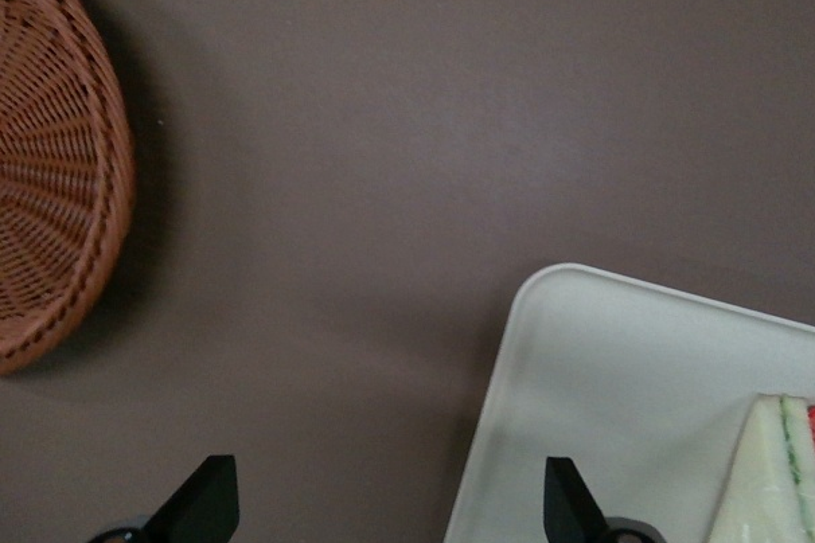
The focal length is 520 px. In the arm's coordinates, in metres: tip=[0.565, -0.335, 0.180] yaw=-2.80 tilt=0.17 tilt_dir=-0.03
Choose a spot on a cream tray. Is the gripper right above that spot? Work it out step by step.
Cream tray: at (605, 368)
Going straight down, the gripper lands at: (455, 347)
Gap right in the picture ≈ 0.094 m
Gap up in the picture ≈ -0.011 m
Picture right, in the arm's axes = (cos(yaw), sin(yaw)) = (cos(-2.80), sin(-2.80)) = (-0.942, -0.335)
Picture up, in the arm's axes = (-sin(yaw), cos(yaw)) = (0.335, -0.942)
Move = gap right * picture right + gap up * picture up = 0.094 * (-0.942, -0.335) + (-0.011) * (0.335, -0.942) = (-0.092, -0.021) m
New position = tip + move = (0.565, -0.335) + (-0.092, -0.021) = (0.473, -0.356) m
Length of the move = sqrt((-0.092)^2 + (-0.021)^2) = 0.094 m
Lined up (within 0.02 m)? 0.094 >= 0.02, so no
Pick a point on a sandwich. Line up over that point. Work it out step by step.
Sandwich: at (798, 502)
Going straight down, the gripper lands at: (455, 347)
Gap right in the picture ≈ 0.182 m
Gap up in the picture ≈ -0.066 m
Picture right, in the arm's axes = (cos(yaw), sin(yaw)) = (cos(-2.80), sin(-2.80)) = (-0.942, -0.335)
Picture up, in the arm's axes = (-sin(yaw), cos(yaw)) = (0.335, -0.942)
Move = gap right * picture right + gap up * picture up = 0.182 * (-0.942, -0.335) + (-0.066) * (0.335, -0.942) = (-0.194, 0.001) m
New position = tip + move = (0.565, -0.335) + (-0.194, 0.001) = (0.371, -0.334) m
Length of the move = sqrt((-0.194)^2 + 0.001^2) = 0.194 m
Lined up to begin with (within 0.02 m)? 0.194 >= 0.02, so no
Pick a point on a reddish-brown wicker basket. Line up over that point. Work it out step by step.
Reddish-brown wicker basket: at (53, 170)
Going straight down, the gripper lands at: (455, 347)
Gap right in the picture ≈ -0.271 m
Gap up in the picture ≈ 0.120 m
Picture right, in the arm's axes = (cos(yaw), sin(yaw)) = (cos(-2.80), sin(-2.80)) = (-0.942, -0.335)
Picture up, in the arm's axes = (-sin(yaw), cos(yaw)) = (0.335, -0.942)
Move = gap right * picture right + gap up * picture up = -0.271 * (-0.942, -0.335) + 0.120 * (0.335, -0.942) = (0.295, -0.022) m
New position = tip + move = (0.565, -0.335) + (0.295, -0.022) = (0.860, -0.357) m
Length of the move = sqrt(0.295^2 + (-0.022)^2) = 0.296 m
Lined up to begin with (within 0.02 m)? 0.296 >= 0.02, so no
